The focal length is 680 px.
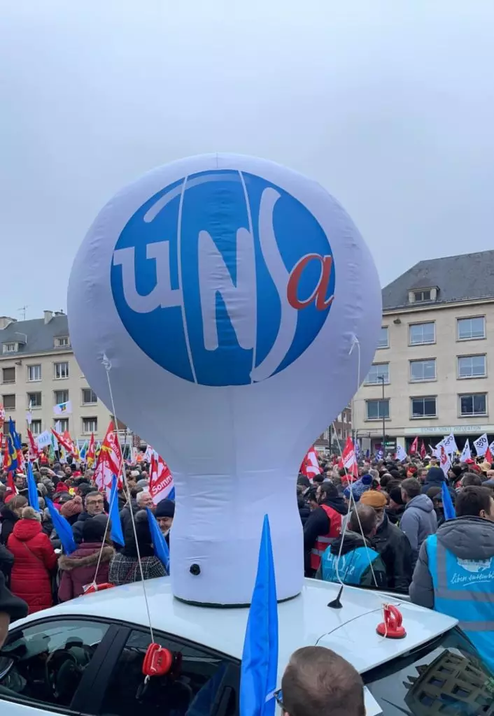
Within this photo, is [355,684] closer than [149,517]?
Yes

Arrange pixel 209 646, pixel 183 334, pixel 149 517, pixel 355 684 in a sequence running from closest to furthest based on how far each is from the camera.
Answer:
pixel 355 684 → pixel 209 646 → pixel 183 334 → pixel 149 517

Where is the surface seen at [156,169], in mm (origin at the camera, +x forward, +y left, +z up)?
(4074, 540, 1123)

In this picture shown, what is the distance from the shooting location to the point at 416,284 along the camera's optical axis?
49.7 m

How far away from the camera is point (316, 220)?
13.0 feet

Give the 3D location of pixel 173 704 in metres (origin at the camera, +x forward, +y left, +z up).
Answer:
(3.01, 0.32, -1.53)

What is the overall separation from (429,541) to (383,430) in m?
43.9

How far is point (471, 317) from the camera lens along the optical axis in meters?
46.1

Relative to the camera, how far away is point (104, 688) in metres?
3.19

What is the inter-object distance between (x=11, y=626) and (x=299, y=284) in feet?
8.09

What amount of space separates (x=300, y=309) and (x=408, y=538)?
3543 millimetres

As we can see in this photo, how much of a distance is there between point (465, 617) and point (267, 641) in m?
1.63

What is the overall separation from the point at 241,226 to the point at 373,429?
1829 inches

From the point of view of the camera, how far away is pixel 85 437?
57.8 metres

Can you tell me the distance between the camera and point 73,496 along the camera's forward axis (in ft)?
35.5

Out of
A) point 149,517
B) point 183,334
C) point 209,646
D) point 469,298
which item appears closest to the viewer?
point 209,646

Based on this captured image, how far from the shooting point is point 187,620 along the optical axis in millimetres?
3381

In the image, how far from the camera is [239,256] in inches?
147

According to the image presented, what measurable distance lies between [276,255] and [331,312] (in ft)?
1.54

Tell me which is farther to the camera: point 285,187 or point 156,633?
point 285,187

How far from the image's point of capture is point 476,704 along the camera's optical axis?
2857mm

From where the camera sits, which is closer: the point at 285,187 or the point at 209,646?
the point at 209,646

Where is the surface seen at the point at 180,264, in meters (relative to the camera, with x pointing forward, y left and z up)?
(3.70, 0.36, 0.50)
